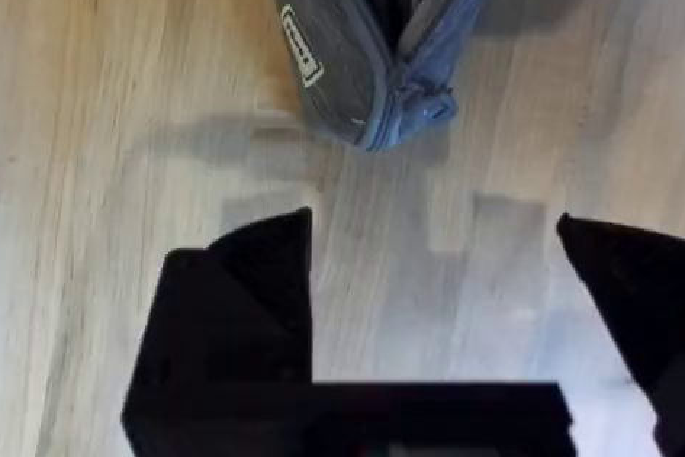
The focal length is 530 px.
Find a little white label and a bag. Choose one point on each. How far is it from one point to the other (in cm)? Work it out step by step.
Little white label: at (311, 67), depth ≈ 26.3 cm
Bag: at (375, 42), depth ≈ 22.0 cm
Offset across the image ≈ 2.7 cm
Depth offset = 26.3 − 22.0 = 4.3 cm
Total distance = √(offset across the image² + depth offset²) = √(2.7² + 4.3²) = 5.1 cm
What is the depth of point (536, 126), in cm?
30.6
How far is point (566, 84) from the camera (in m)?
0.305
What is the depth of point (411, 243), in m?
0.310
